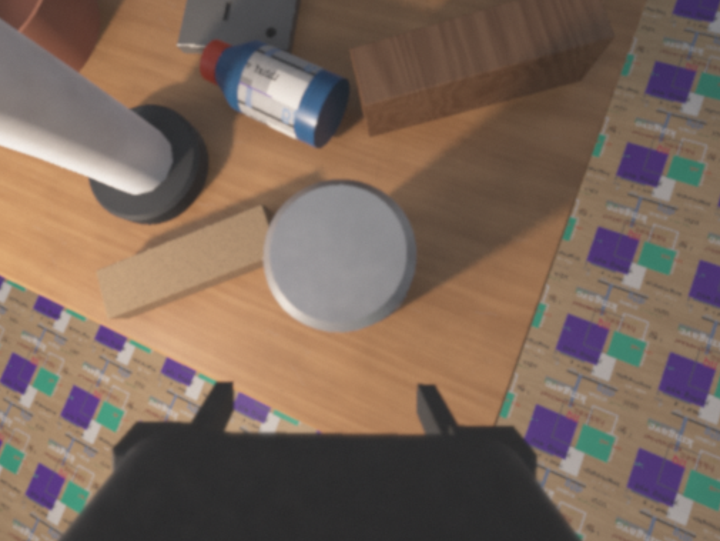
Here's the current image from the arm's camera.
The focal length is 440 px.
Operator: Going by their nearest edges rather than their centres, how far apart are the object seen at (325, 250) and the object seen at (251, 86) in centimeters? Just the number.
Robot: 5.7
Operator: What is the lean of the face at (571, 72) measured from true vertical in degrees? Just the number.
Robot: 0
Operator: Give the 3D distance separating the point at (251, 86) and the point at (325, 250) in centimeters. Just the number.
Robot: 15.5
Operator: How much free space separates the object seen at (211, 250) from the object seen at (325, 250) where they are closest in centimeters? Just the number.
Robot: 2.0
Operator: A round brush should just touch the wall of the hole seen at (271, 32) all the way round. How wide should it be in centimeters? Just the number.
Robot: 0.9
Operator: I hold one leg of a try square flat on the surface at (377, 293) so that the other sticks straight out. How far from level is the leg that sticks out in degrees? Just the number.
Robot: 90
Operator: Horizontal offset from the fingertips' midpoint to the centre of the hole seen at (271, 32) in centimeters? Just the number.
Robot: 24.5
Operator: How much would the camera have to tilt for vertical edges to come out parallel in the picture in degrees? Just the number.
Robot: 83
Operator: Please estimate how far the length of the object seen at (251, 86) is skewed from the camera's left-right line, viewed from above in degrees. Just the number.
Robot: 28
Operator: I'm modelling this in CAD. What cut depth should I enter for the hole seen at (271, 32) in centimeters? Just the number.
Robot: 1.0
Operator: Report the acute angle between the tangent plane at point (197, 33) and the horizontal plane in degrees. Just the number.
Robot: 0
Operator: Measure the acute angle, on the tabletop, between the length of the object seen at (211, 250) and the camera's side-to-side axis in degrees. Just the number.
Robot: 20
